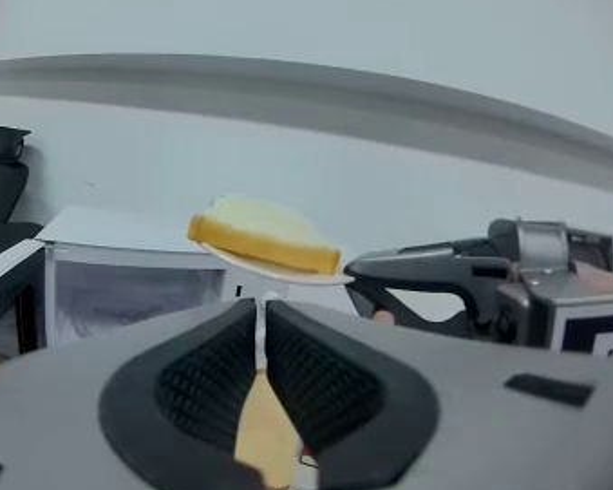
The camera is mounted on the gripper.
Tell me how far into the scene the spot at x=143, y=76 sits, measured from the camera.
81.6 centimeters

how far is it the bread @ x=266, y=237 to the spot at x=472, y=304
14.2 centimeters

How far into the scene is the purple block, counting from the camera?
not in the image

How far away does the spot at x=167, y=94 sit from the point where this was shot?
83.1 centimeters

